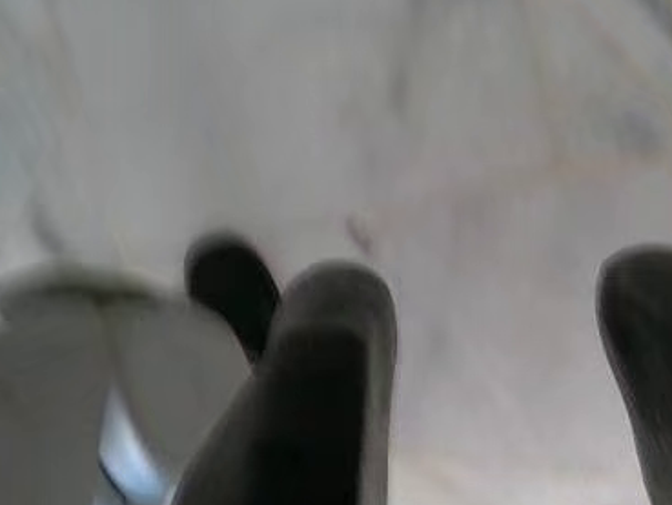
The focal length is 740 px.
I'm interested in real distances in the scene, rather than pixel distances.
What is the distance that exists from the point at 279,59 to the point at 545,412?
383mm

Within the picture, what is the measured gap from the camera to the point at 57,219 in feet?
2.136

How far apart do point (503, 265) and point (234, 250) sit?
9.09 inches

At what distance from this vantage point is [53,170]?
0.650 metres

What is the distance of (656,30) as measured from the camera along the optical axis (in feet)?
2.019

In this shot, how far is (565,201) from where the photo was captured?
2.043 ft

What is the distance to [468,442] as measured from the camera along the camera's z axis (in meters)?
0.637

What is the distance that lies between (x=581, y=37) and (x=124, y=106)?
0.392 metres

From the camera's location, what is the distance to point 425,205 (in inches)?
24.87

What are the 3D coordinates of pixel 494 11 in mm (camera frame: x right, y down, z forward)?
(137, -205, 624)

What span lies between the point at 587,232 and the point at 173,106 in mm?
369

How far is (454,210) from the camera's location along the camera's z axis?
0.630 meters

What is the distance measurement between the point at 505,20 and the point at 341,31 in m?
0.140

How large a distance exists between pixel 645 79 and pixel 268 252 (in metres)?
0.360

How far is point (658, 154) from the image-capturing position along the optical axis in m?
0.616

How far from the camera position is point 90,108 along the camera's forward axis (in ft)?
2.120

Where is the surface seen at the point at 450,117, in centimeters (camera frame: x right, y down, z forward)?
(10.0, -11.5, 62.8)

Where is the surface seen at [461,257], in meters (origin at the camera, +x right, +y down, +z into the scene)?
(0.110, 0.005, 0.631)
